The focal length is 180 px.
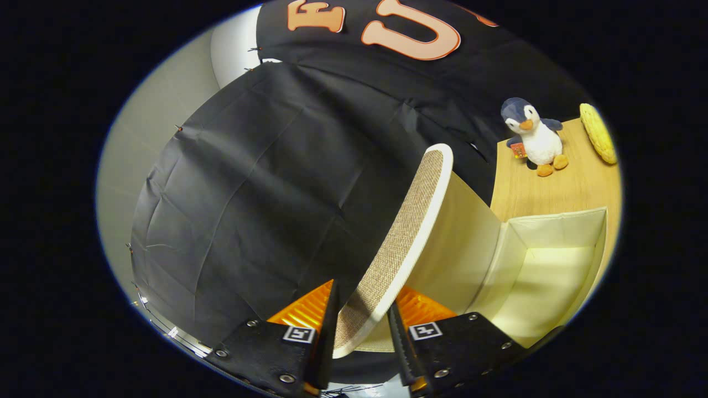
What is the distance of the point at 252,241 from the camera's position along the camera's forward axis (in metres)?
0.57

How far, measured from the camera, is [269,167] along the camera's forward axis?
61.9 cm

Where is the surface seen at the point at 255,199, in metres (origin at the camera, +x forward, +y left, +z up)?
(0.599, 0.388, 0.030)

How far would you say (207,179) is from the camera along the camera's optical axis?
574mm

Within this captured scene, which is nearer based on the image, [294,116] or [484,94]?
[484,94]

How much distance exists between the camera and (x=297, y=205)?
0.62m

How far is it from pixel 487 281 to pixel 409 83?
82.7 centimetres

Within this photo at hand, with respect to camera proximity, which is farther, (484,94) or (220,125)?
(220,125)

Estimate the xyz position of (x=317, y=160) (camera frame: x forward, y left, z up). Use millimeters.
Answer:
(657, 160, 199)

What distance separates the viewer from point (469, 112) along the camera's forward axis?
588mm

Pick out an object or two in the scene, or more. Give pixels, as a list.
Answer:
- single cream fabric storage box (553, 265)
- wooden counter (531, 190)

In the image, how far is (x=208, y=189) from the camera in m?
0.57

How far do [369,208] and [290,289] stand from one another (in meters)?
0.46

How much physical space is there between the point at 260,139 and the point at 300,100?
0.941ft

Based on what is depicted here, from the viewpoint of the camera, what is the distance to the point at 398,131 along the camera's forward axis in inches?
28.15

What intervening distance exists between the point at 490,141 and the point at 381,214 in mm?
660

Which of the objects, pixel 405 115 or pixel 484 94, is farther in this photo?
pixel 405 115

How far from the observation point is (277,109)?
66.3 centimetres
